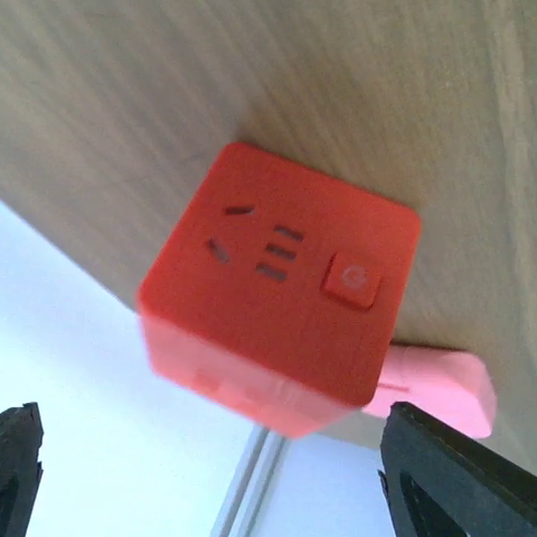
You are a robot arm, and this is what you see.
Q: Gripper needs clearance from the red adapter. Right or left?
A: left
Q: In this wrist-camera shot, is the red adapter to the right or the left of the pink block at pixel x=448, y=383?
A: left
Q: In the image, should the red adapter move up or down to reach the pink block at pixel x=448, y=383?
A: down
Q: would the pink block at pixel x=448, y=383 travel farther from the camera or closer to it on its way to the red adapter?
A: closer
